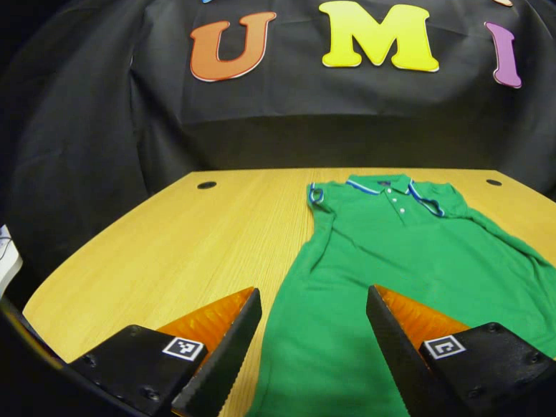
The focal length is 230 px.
Estimate the true distance between the point at [393, 34] and the light wooden table @ [176, 244].
Answer: about 77.5 centimetres
What distance separates the green shirt @ [420, 259] from the camera?
Answer: about 24.0 centimetres
From the camera's point of view, is the point at [393, 34] or the light wooden table @ [176, 244] farther away?
Answer: the point at [393, 34]
what depth is the point at [227, 93] at
Answer: about 59.7 centimetres
